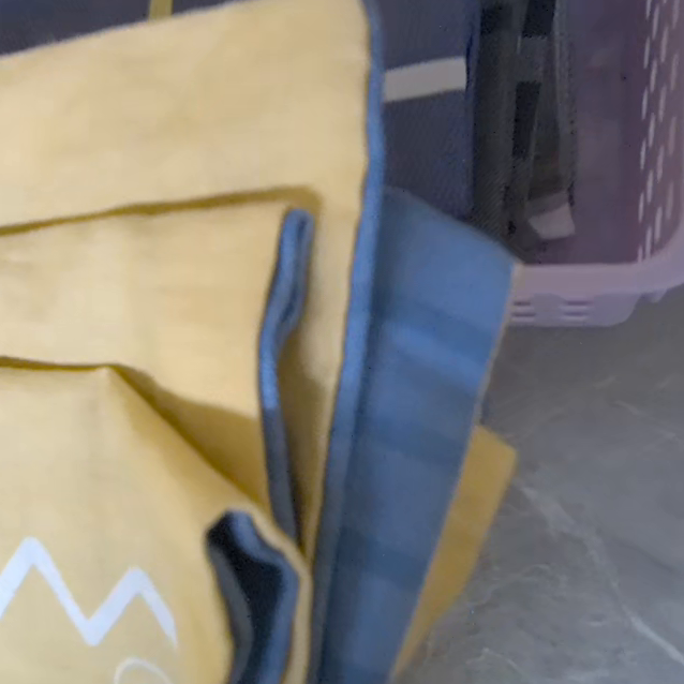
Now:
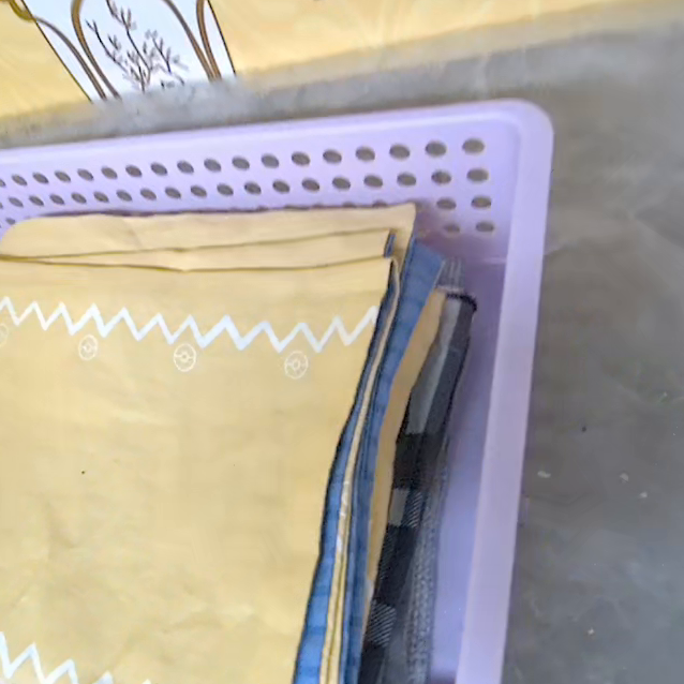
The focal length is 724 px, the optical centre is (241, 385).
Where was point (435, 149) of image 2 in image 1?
out of view
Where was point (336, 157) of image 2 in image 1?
out of view
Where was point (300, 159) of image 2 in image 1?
out of view
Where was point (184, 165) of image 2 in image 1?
out of view
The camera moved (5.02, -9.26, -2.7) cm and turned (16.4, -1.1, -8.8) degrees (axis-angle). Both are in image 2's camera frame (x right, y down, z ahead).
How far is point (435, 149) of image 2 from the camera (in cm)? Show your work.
Match in image 1: out of view, so can't triangulate
Depth ≈ 29.4 cm
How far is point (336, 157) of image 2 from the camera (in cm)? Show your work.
Match in image 1: out of view, so can't triangulate
Depth ≈ 31.1 cm
